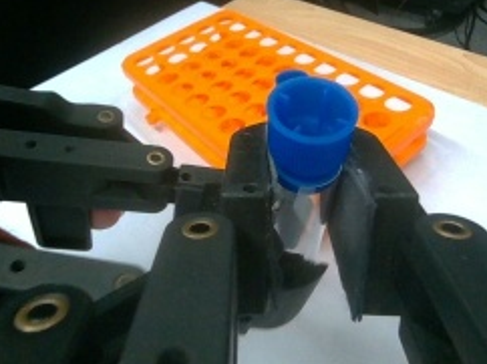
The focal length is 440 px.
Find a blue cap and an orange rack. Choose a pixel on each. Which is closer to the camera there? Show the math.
Blue cap: pixel (312, 107), depth ≈ 7.1 cm
Orange rack: pixel (202, 73), depth ≈ 35.4 cm
Depths: 7.1 < 35.4
Answer: blue cap
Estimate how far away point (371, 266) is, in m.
0.075
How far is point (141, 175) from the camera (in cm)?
12.1
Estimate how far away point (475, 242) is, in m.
0.065
